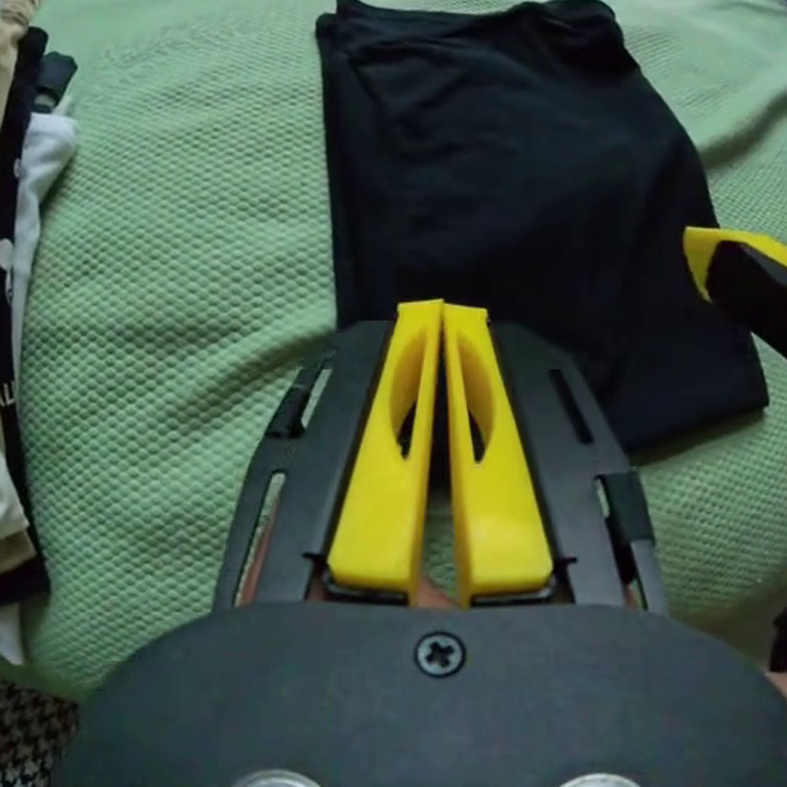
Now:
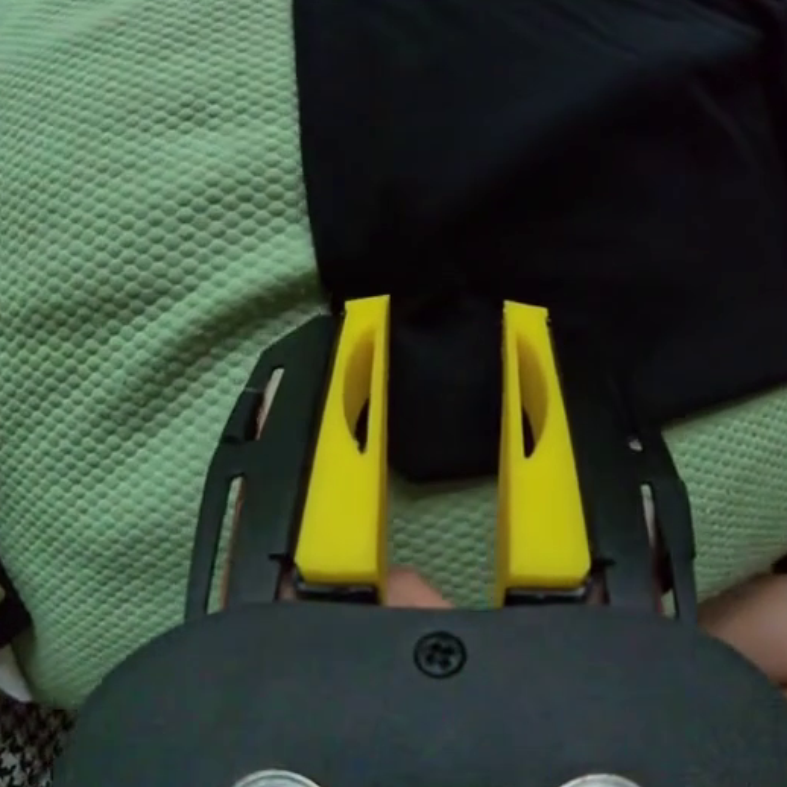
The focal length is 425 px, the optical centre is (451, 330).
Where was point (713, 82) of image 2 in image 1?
[655, 199]
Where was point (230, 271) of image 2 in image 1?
[286, 319]
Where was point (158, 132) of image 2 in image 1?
[242, 217]
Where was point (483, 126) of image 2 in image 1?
[472, 236]
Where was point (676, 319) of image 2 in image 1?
[618, 380]
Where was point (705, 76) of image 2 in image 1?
[648, 194]
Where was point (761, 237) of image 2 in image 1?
[697, 319]
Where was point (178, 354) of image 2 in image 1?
[239, 374]
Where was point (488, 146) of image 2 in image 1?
[474, 250]
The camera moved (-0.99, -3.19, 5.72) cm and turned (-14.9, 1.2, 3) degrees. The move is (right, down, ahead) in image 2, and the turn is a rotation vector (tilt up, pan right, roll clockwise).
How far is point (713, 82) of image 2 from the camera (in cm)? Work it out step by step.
Same point in image 1: (655, 199)
Lens distortion: too large to triangulate
Depth by eye ≈ 17.6 cm
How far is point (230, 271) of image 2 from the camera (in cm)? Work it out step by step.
Same point in image 1: (286, 319)
Lens distortion: too large to triangulate
Depth by eye ≈ 13.9 cm
